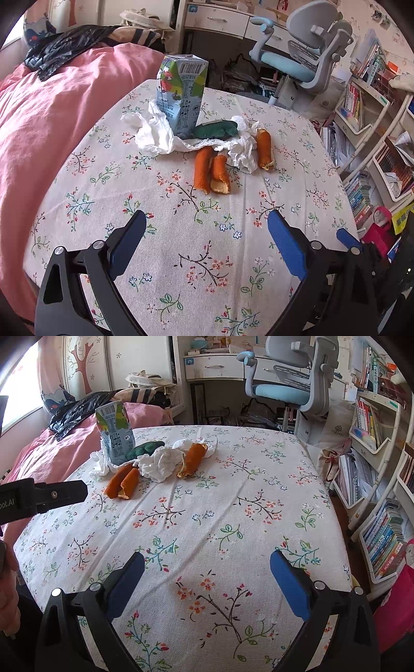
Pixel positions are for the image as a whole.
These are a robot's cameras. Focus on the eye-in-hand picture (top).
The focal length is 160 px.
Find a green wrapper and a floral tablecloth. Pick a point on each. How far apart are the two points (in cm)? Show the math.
Green wrapper: pixel (216, 130), depth ≈ 21.9 cm
Floral tablecloth: pixel (181, 246), depth ≈ 14.4 cm
Offset in the image plane ≈ 13.5 cm
Depth offset = 21.9 - 14.4 = 7.5 cm
Total distance = sqrt(offset in the image plane^2 + depth offset^2) = sqrt(13.5^2 + 7.5^2) = 15.4 cm
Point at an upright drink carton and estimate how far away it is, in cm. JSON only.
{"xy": [181, 96], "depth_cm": 18.1}
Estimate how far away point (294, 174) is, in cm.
24.0
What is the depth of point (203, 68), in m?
0.164
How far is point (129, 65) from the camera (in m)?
0.357
